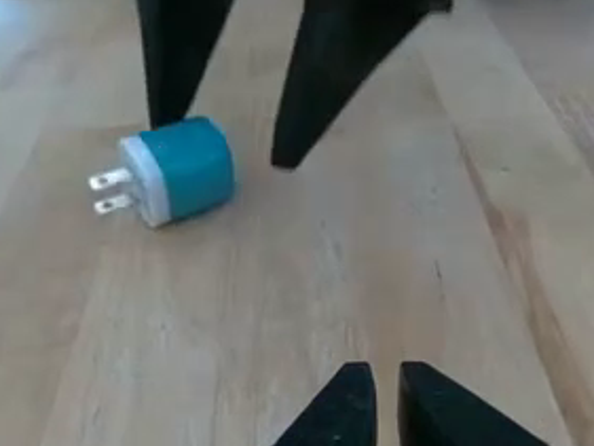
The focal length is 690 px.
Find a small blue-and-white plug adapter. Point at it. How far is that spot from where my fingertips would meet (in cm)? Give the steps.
Where the fingertips would meet: at (379, 385), depth ≈ 11.0 cm
Small blue-and-white plug adapter: at (176, 172), depth ≈ 24.3 cm
Forward = object depth − fingertip depth = 24.3 − 11.0 = 13.3 cm
Right of the fingertips ≈ -6.0 cm
Down from the fingertips ≈ -5.2 cm
Straight-line distance = √(forward² + right² + down²) = √(13.3² + (-6.0)² + (-5.2)²) = 15.5 cm
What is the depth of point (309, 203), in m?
0.262
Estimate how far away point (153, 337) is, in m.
0.211
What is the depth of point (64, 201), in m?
0.273
